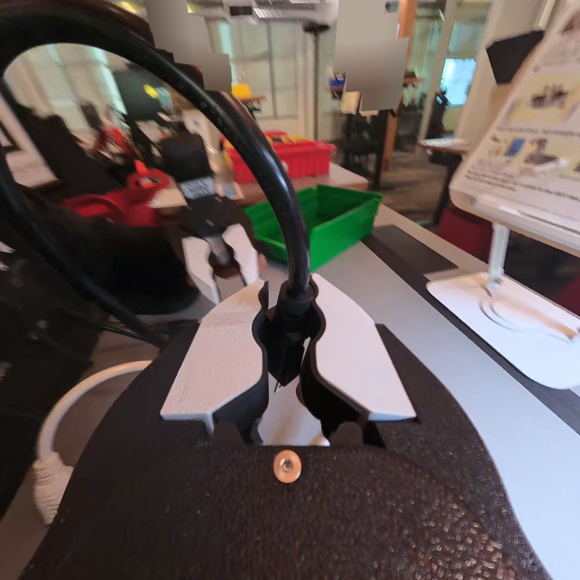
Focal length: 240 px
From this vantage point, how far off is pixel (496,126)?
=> 1.2 ft
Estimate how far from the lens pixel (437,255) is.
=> 1.8 ft
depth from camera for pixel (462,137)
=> 13.8 ft
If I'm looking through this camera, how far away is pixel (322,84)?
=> 14.3 ft
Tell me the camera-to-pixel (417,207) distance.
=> 9.5 ft
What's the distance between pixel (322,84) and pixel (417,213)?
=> 11.0 ft
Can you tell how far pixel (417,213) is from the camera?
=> 9.0 ft
